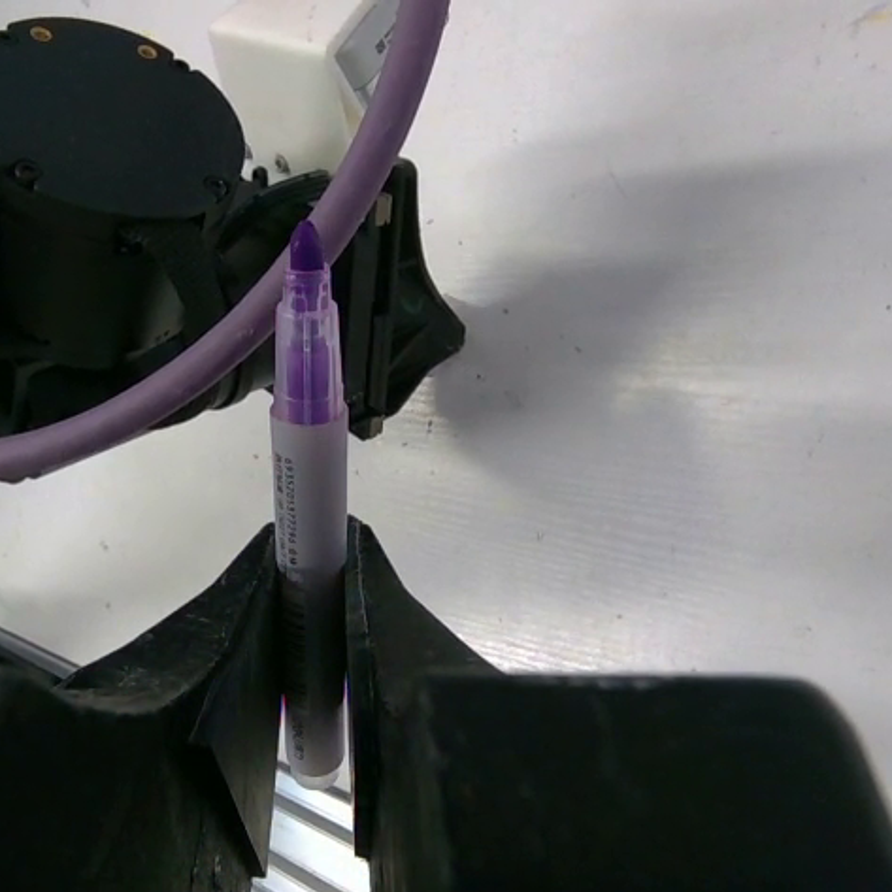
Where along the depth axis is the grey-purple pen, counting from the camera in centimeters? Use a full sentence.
The grey-purple pen is at a depth of 10.1 centimeters.
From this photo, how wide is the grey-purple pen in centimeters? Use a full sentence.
Side to side, the width of the grey-purple pen is about 1.0 centimeters.
